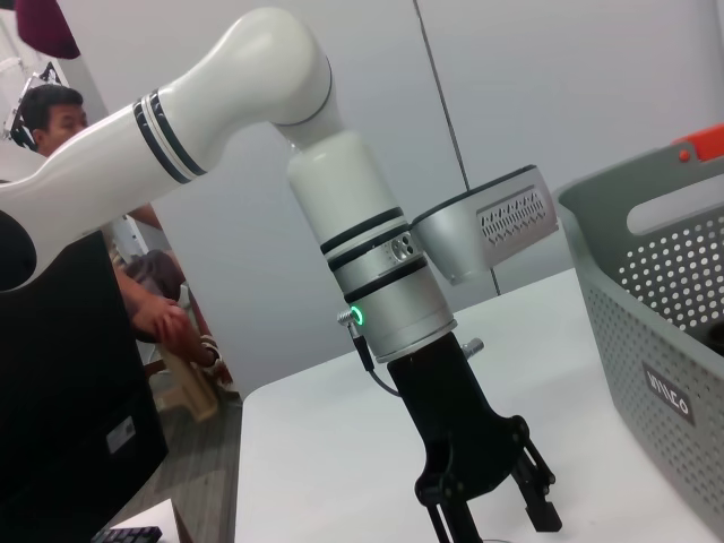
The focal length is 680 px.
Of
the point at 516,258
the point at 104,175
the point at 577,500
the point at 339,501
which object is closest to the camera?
the point at 104,175

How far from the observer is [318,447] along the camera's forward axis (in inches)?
26.89

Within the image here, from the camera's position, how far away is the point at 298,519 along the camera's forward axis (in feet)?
1.948

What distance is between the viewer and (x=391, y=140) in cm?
86.0

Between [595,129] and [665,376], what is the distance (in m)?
0.532

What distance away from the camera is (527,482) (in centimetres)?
45.7

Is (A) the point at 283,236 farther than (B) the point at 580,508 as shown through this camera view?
Yes

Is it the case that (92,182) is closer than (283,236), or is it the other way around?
(92,182)

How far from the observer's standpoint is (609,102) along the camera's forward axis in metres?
0.863

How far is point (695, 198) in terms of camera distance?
0.921m

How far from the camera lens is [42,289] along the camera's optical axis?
78.8 centimetres

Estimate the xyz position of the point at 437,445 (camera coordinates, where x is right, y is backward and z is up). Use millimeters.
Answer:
(43, -429, -106)

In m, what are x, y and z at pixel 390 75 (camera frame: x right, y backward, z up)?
(0.027, -0.833, 0.243)

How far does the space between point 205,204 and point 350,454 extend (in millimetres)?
389

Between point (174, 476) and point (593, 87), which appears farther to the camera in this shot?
point (174, 476)

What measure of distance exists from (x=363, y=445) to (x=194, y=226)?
1.262 feet

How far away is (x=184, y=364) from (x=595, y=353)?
5.940 ft

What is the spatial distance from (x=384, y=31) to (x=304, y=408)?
1.476 ft

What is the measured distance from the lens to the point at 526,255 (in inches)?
36.39

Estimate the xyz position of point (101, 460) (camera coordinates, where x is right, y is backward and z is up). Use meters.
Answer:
(-0.336, -0.870, -0.233)

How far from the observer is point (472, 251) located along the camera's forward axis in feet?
1.408

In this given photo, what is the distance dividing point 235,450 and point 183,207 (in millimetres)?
1344

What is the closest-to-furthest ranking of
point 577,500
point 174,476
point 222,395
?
point 577,500 < point 174,476 < point 222,395
